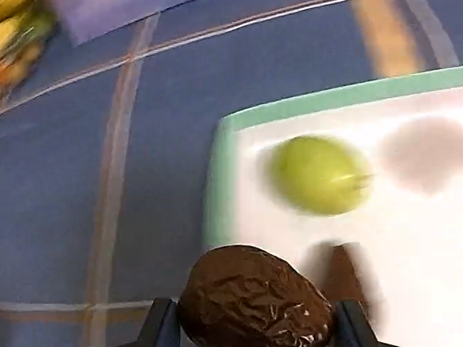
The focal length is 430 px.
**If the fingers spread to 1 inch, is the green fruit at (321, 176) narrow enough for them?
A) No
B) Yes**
A)

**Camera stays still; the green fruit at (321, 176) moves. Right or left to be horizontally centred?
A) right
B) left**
B)

